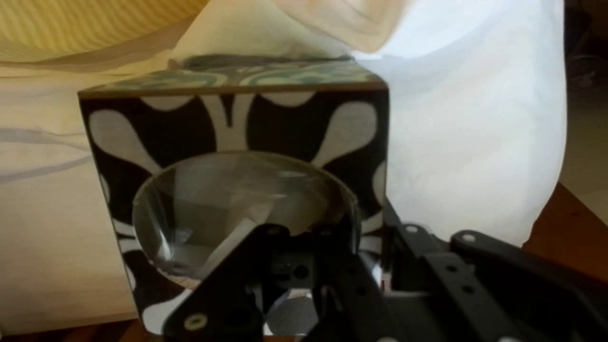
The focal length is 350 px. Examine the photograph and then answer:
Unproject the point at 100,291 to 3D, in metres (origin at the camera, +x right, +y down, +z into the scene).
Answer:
(-0.241, 0.139, 0.409)

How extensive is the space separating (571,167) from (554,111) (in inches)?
17.88

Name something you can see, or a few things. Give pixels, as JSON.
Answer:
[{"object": "box", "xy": [185, 125]}]

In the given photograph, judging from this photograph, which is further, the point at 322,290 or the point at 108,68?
the point at 108,68

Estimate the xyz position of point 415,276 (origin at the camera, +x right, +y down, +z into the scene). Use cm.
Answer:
(3.5, 3.3, 11.0)

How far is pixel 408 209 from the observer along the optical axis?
0.30 metres

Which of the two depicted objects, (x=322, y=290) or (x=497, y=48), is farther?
(x=497, y=48)

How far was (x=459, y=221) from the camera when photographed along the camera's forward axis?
30.6cm

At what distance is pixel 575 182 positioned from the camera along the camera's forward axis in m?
0.59

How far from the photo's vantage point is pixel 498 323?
7.4cm

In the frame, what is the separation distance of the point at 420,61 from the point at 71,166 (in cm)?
32.9

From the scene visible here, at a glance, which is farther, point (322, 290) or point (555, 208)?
point (555, 208)

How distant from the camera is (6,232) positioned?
0.39m

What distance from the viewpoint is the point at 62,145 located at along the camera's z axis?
32.6 centimetres

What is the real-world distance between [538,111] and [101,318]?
0.53 metres

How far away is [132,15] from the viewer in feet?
0.83

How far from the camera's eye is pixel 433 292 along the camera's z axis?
96mm

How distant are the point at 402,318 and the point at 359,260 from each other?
2.8 centimetres
